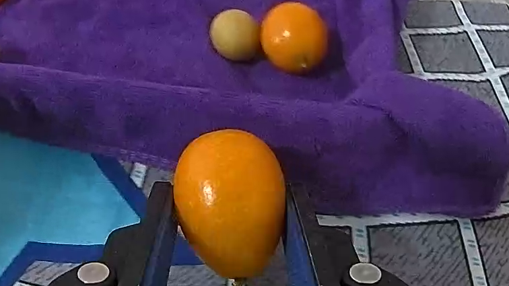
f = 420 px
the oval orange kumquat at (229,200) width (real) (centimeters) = 3.0
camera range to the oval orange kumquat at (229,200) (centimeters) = 10.2
